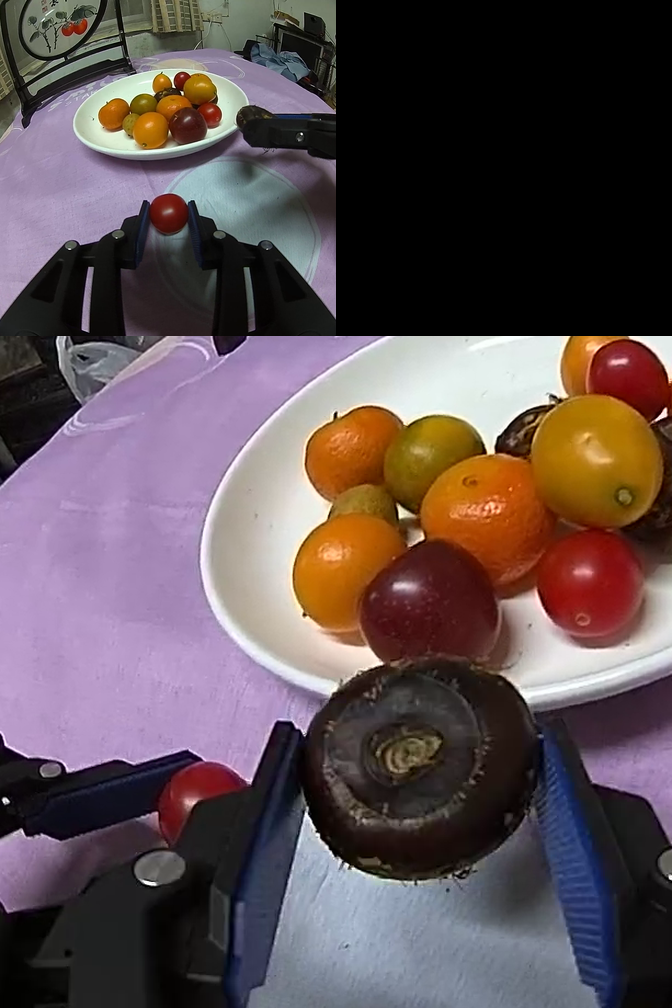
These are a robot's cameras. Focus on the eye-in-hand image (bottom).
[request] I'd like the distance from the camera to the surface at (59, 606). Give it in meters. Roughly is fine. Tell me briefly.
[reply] In camera coordinates, the surface at (59, 606) has a depth of 0.35 meters.
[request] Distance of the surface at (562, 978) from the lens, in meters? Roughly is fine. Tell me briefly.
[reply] From the lens, the surface at (562, 978) is about 0.14 meters away.
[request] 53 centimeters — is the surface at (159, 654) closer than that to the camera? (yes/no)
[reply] Yes.
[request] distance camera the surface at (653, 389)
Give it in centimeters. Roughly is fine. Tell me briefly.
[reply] The distance from the camera to the surface at (653, 389) is 19 centimeters.
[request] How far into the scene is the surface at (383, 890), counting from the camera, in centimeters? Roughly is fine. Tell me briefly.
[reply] In this image, the depth of the surface at (383, 890) is roughly 17 centimeters.
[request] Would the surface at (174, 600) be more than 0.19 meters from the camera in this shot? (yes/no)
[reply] Yes.
